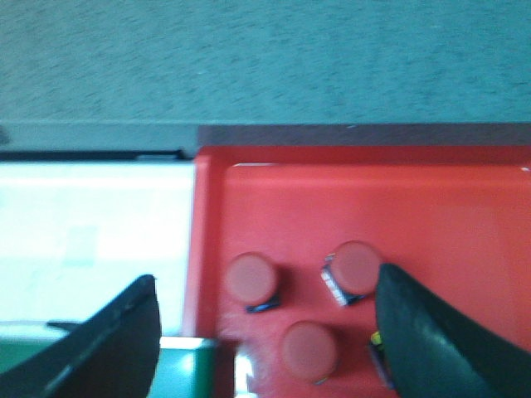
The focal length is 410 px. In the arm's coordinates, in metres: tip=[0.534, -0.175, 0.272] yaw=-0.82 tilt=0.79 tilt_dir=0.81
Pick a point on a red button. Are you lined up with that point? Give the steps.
Red button: at (251, 278)
Where the gripper would land if lowered vertically: (288, 344)
Gap right in the image ≈ -0.024 m
Gap up in the image ≈ 0.043 m
Image right, in the arm's axes = (cos(yaw), sin(yaw)) = (cos(-0.82), sin(-0.82)) = (0.682, -0.731)
Image up, in the arm's axes = (-sin(yaw), cos(yaw)) = (0.731, 0.682)
Move = gap right * image right + gap up * image up = -0.024 * (0.682, -0.731) + 0.043 * (0.731, 0.682) = (0.015, 0.047) m
Goal = tip + move = (0.534, -0.175) + (0.015, 0.047) = (0.549, -0.128) m
Distance to move = sqrt(0.015^2 + 0.047^2) = 0.049 m
Lined up (within 0.02 m)? 0.049 >= 0.02, so no
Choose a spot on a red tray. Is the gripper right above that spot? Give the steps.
Red tray: at (443, 211)
Where the gripper would land if lowered vertically: (288, 344)
Gap right in the image ≈ 0.141 m
Gap up in the image ≈ 0.115 m
Image right, in the arm's axes = (cos(yaw), sin(yaw)) = (cos(-0.82), sin(-0.82)) = (0.682, -0.731)
Image up, in the arm's axes = (-sin(yaw), cos(yaw)) = (0.731, 0.682)
Move = gap right * image right + gap up * image up = 0.141 * (0.682, -0.731) + 0.115 * (0.731, 0.682) = (0.180, -0.025) m
Goal = tip + move = (0.534, -0.175) + (0.180, -0.025) = (0.714, -0.200) m
Distance to move = sqrt(0.180^2 + (-0.025)^2) = 0.182 m
Lined up (within 0.02 m)? 0.182 >= 0.02, so no
